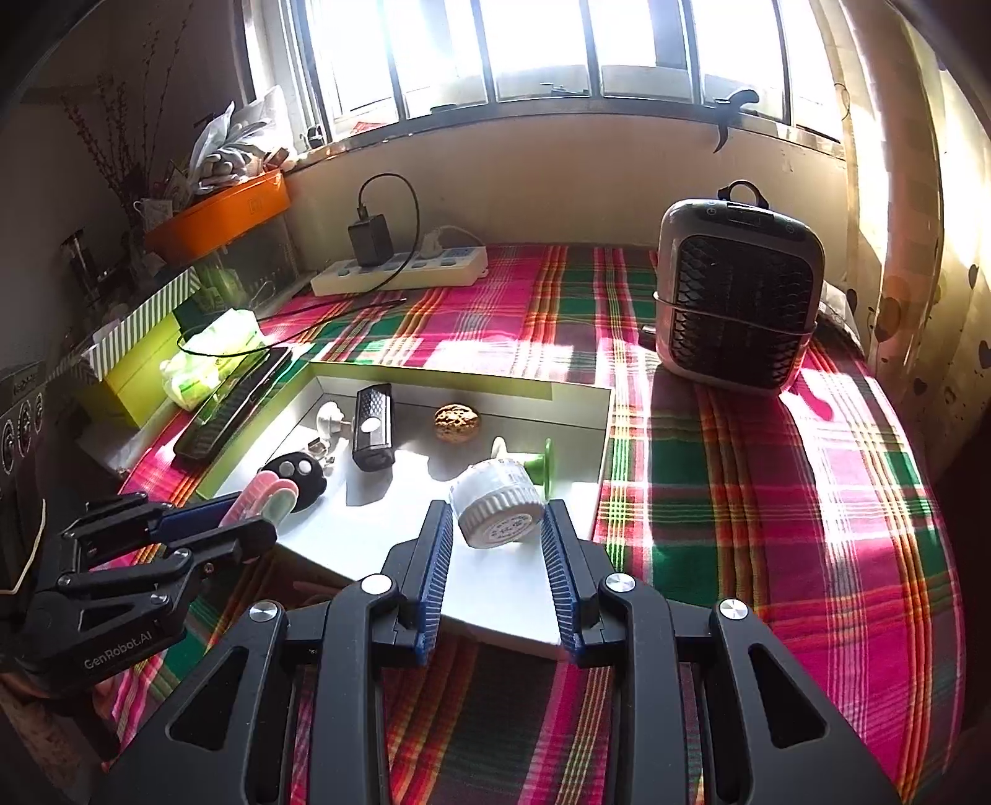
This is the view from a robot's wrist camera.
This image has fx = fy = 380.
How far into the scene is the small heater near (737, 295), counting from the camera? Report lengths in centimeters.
19.6
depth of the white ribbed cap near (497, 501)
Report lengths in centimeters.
11.1
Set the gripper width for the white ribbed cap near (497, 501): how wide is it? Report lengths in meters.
0.026
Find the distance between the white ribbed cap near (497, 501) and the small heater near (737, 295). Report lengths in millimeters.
202
